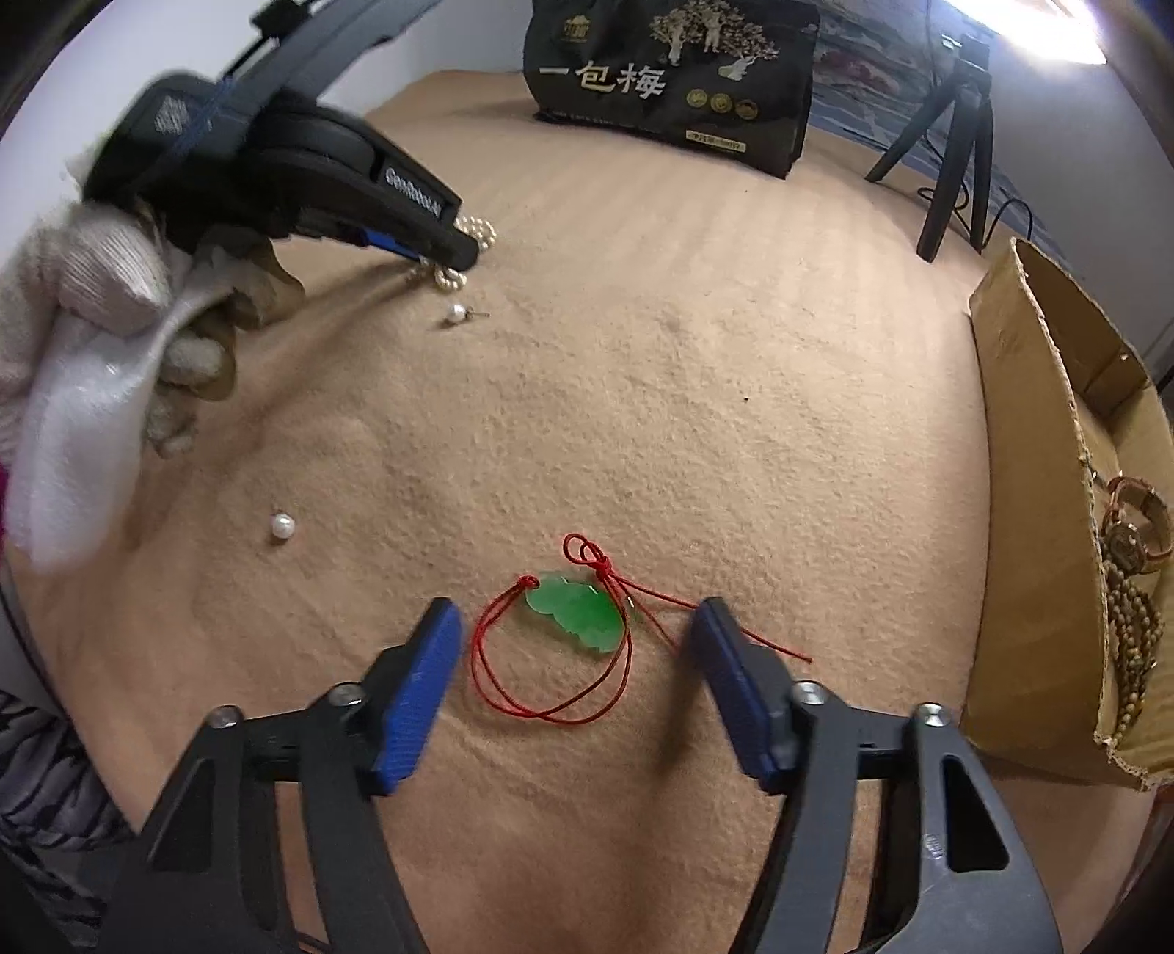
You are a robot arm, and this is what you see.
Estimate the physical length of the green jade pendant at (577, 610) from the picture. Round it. 3 centimeters
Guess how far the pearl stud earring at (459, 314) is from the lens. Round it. 17 centimeters
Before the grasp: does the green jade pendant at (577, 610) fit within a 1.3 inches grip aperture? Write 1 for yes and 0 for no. 1
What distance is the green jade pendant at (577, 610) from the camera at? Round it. 12 centimeters
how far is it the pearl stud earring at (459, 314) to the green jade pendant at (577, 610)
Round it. 13 centimeters
